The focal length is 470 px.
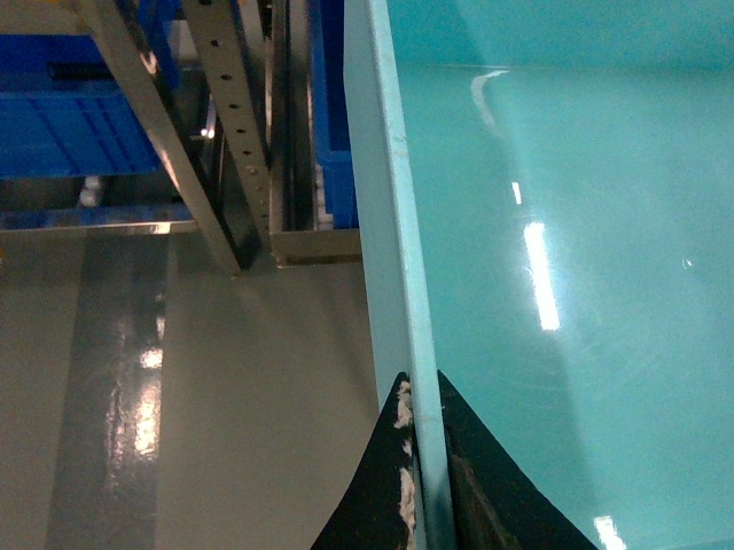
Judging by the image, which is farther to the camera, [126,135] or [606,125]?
[126,135]

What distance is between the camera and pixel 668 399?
0.619 ft

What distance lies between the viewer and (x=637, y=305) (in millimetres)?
201

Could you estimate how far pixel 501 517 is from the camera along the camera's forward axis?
0.203 feet

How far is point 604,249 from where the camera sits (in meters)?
0.21

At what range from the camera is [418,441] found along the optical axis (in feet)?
0.26

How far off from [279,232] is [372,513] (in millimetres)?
717

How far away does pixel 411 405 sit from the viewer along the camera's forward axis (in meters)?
0.08

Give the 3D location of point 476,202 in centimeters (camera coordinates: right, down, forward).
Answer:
(4.3, -3.6, 20.2)

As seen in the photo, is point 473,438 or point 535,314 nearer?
point 473,438

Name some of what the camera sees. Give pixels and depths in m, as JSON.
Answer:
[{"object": "light turquoise rectangular plastic tub", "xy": [551, 229], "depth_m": 0.205}]

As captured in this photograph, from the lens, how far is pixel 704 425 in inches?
7.41

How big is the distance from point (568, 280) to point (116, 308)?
1013mm

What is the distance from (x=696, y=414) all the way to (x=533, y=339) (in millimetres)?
75

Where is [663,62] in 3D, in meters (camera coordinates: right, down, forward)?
(0.148, -0.115, 0.238)

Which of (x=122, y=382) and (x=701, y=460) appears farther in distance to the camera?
(x=122, y=382)

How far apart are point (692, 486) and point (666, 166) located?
146 millimetres

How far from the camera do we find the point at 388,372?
123mm
